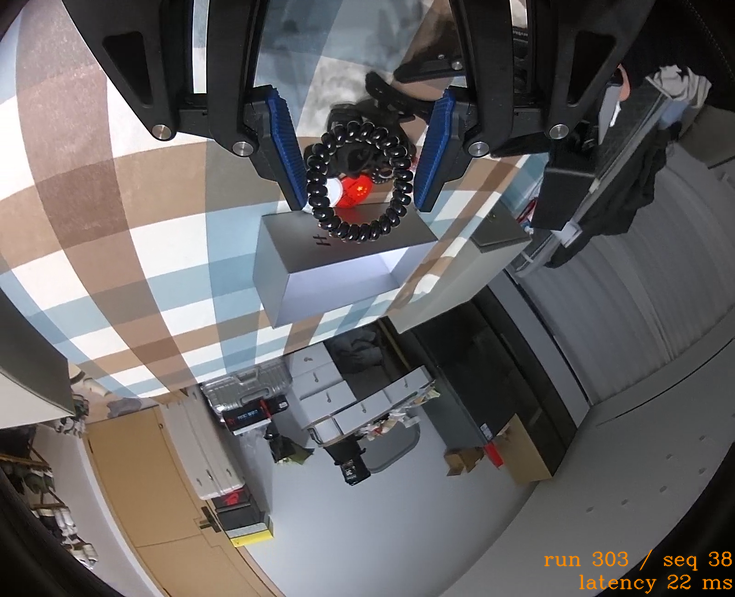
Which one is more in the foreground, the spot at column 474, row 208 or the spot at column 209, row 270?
The spot at column 209, row 270

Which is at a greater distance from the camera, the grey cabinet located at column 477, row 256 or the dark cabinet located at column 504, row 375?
The dark cabinet

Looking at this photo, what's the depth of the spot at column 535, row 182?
Approx. 79 cm

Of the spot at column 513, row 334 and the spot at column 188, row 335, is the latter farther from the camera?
No

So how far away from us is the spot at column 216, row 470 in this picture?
Approx. 110 cm

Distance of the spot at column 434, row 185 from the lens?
Approx. 10 cm

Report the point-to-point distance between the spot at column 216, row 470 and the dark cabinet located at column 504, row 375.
Approx. 237 cm

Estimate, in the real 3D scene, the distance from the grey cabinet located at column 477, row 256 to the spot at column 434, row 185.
Approx. 52 cm

